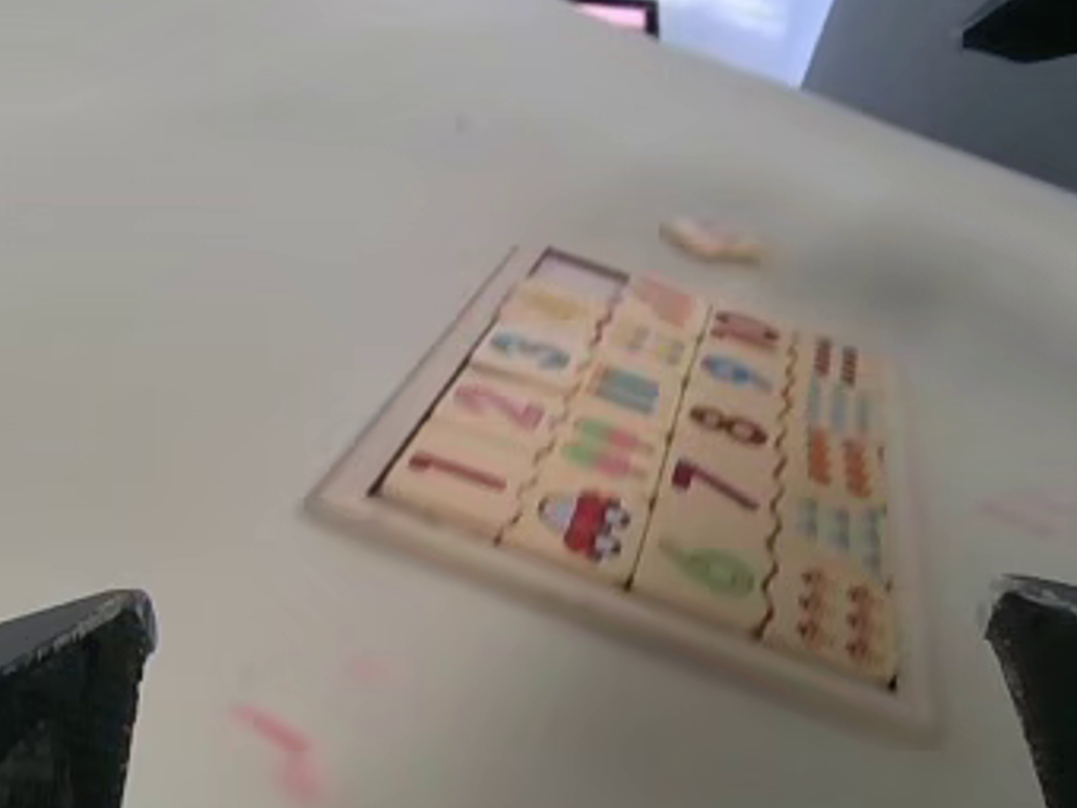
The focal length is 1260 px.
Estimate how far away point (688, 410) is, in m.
0.330
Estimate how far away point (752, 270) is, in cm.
46.0
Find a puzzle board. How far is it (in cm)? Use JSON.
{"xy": [669, 464], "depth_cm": 29.9}
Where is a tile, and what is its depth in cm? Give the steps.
Location: (460, 480)
Endpoints: (402, 458), (519, 497)
Size in the image = sqrt((519 - 402)^2 + (497 - 458)^2) = 123 px
Actual size ≈ 2.6 cm
Depth = focal length * actual size / size in the image = 1260 * 2.6 / 123 = 26.6 cm
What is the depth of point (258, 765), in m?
0.179
